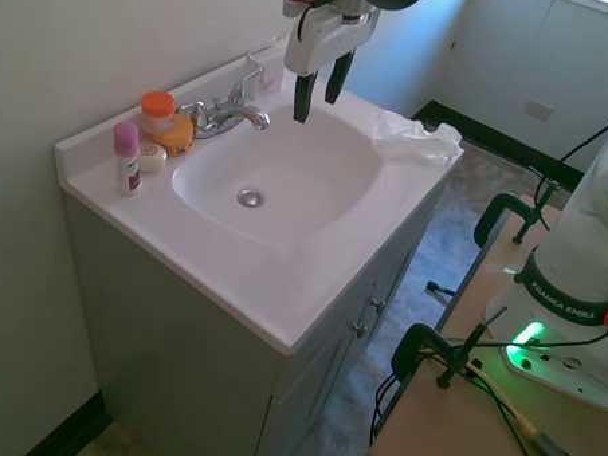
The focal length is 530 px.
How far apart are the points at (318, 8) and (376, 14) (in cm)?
15.0
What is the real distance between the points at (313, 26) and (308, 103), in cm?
13.5
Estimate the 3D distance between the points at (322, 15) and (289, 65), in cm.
7.5
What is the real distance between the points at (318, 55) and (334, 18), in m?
0.051
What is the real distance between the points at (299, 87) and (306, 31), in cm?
10.7
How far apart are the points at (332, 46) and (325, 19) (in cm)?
5.7
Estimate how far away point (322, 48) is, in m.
0.701
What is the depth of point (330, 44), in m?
0.715
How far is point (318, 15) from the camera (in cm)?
67.2
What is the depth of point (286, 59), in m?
0.696
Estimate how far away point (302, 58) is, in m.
0.681
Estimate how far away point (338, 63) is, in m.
0.815
